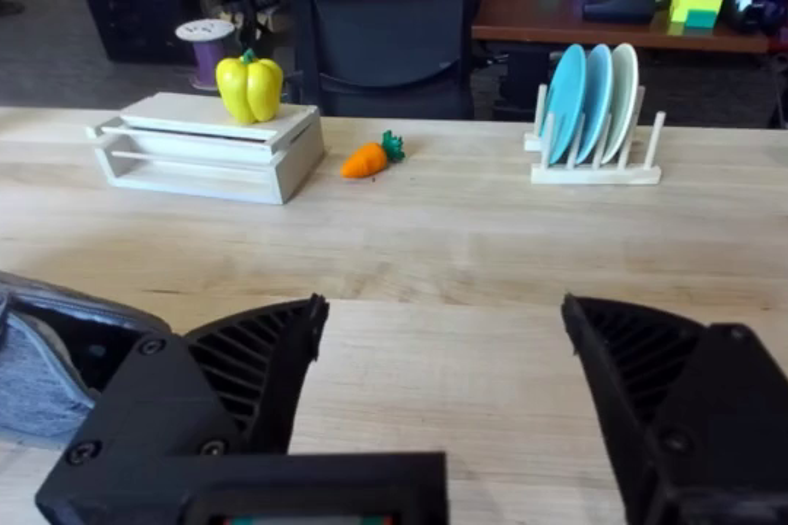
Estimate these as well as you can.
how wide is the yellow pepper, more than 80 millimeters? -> Nope.
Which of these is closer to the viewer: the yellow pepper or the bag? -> The bag.
